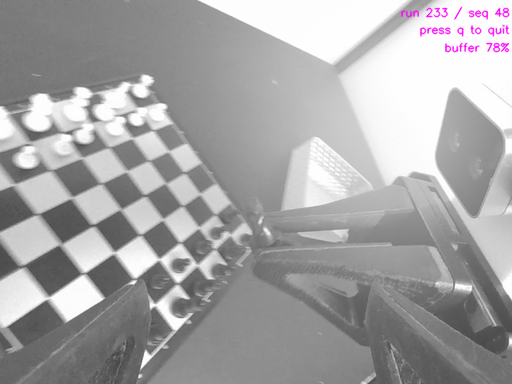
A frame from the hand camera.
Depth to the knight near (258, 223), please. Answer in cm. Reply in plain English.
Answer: Looking through the camera, the knight near (258, 223) is about 14.6 cm away.
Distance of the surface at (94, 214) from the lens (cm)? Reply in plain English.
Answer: The z-distance from the camera to the surface at (94, 214) is 29.6 cm.
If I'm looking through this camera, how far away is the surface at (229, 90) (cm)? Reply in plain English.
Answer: The depth of the surface at (229, 90) is 53.1 cm.
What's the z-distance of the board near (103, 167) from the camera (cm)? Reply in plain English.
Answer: Measured from the camera, the board near (103, 167) is 32.0 cm away.
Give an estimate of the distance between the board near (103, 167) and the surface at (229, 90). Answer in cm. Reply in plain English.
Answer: The distance separating the board near (103, 167) and the surface at (229, 90) is roughly 28.1 cm.
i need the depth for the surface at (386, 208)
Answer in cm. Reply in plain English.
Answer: The surface at (386, 208) is at a depth of 15.2 cm.
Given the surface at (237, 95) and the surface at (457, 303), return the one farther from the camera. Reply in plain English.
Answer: When the surface at (237, 95) and the surface at (457, 303) are compared by camera distance, the farther is the surface at (237, 95).
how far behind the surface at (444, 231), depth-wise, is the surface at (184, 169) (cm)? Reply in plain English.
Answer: The depth gap between the surface at (444, 231) and the farther surface at (184, 169) is 24.0 cm.
